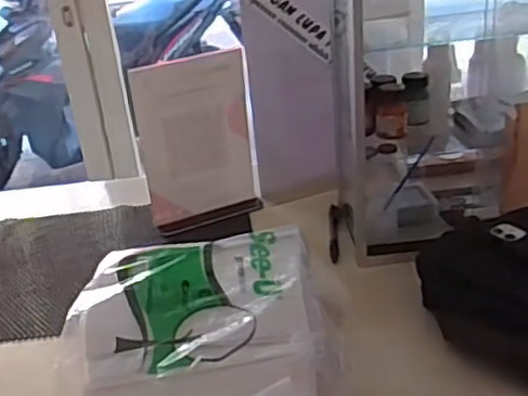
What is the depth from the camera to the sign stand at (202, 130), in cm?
91.9
